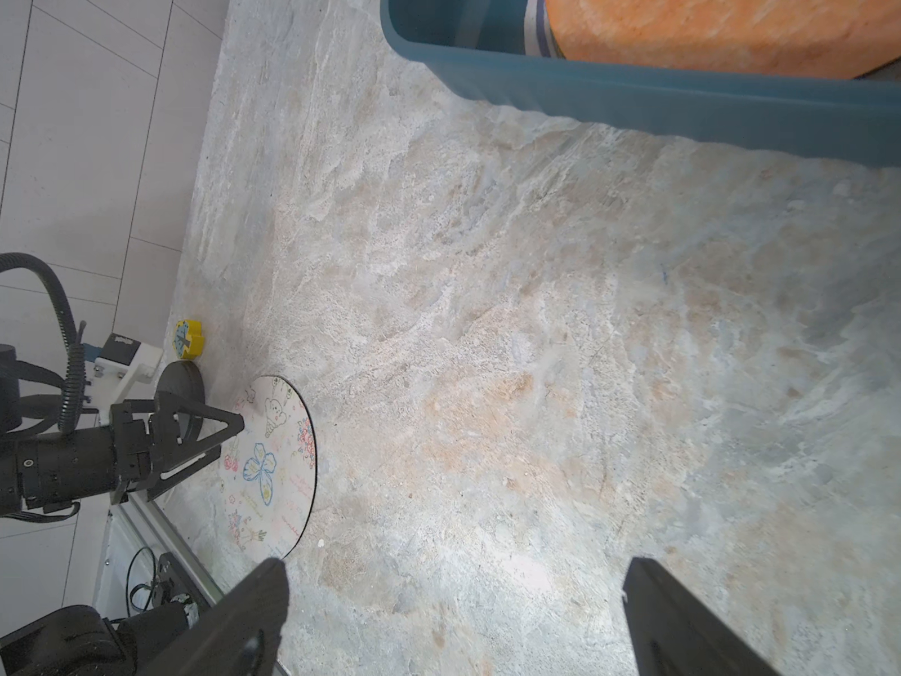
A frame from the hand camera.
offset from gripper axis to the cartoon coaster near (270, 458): left 8.0 inches, down 7.4 inches
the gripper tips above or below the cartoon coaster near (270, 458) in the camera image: below
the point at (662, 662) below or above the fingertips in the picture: below
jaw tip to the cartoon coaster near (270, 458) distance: 14.7 inches
